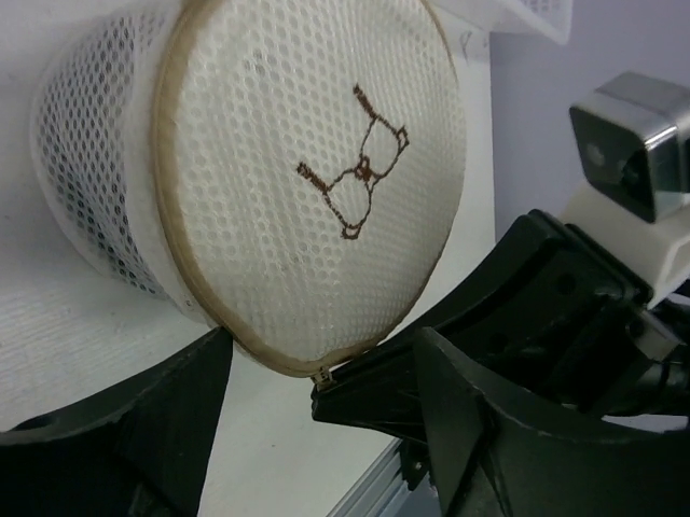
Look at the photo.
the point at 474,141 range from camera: 60.6 cm
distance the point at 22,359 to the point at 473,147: 56.7 cm
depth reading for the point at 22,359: 19.7 cm
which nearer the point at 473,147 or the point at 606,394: The point at 606,394
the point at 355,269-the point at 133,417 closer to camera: The point at 133,417
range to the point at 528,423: 6.8 cm
